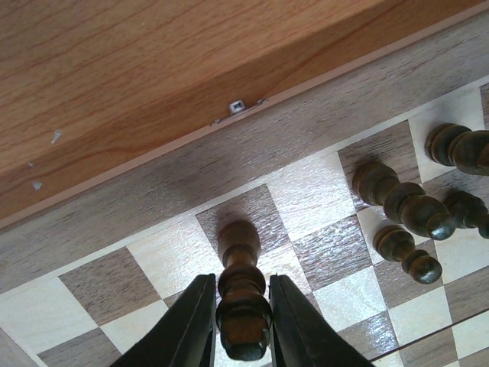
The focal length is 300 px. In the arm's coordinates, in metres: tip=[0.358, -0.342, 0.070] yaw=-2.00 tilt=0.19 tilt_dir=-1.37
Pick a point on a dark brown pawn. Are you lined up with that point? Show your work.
Dark brown pawn: at (394, 245)
Where the gripper would land: (243, 292)
Error right in the picture ≈ 0.067 m
Error up in the picture ≈ 0.000 m
Picture right, in the arm's axes = (cos(yaw), sin(yaw)) = (cos(-2.00), sin(-2.00)) = (-0.416, -0.909)
Picture up, in the arm's axes = (-sin(yaw), cos(yaw)) = (0.909, -0.416)
Move = error right × picture right + error up × picture up = 0.067 × (-0.416, -0.909) + 0.000 × (0.909, -0.416) = (-0.028, -0.061) m
Goal = tip + move = (0.358, -0.342) + (-0.028, -0.061) = (0.330, -0.403) m
Distance to move = √((-0.028)² + (-0.061)²) = 0.067 m
Lined up (within 0.02 m)? 0.067 ≥ 0.02, so no
